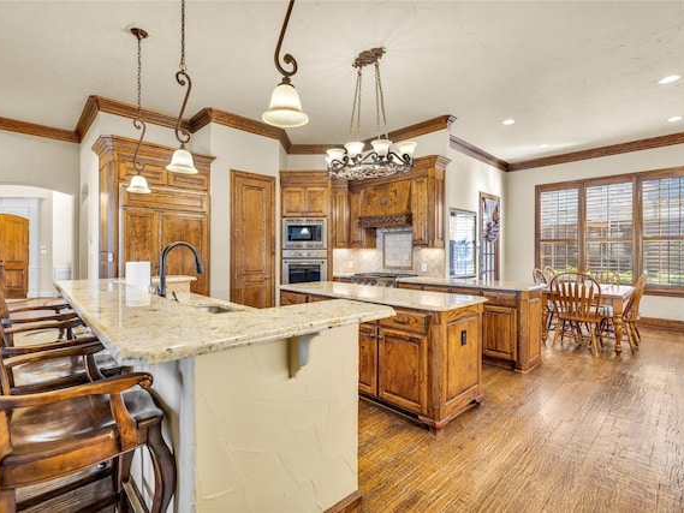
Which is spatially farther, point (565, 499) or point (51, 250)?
point (51, 250)

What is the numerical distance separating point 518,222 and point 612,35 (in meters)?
4.59

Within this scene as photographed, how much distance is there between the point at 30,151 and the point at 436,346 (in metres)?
6.24

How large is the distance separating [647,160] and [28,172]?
9661 mm

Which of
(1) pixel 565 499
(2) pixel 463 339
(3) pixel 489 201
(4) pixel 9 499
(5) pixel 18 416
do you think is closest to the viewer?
(4) pixel 9 499

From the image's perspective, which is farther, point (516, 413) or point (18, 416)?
point (516, 413)

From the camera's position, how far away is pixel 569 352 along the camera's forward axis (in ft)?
14.8

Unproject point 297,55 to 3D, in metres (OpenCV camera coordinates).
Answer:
(-0.43, -1.93, 3.42)

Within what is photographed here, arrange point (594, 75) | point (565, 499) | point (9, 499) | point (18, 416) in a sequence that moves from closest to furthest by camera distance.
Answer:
point (9, 499), point (18, 416), point (565, 499), point (594, 75)

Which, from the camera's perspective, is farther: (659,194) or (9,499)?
(659,194)

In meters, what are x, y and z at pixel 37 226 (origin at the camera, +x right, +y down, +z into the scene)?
(-7.15, -0.71, 8.15)

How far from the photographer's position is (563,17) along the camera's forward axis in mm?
2923

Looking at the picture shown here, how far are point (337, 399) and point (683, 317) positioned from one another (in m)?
6.69

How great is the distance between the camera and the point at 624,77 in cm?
390

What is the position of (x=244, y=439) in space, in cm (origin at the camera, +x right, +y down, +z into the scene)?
(-36, 67, 129)

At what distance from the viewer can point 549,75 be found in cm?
386

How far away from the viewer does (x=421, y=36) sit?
314 cm

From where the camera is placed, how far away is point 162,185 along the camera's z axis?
4.30 meters

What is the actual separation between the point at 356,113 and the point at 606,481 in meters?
4.51

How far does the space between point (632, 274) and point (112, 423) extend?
7.57 m

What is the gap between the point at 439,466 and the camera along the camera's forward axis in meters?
2.12

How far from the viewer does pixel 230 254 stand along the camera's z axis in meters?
4.88

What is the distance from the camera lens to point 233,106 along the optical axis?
4577 millimetres
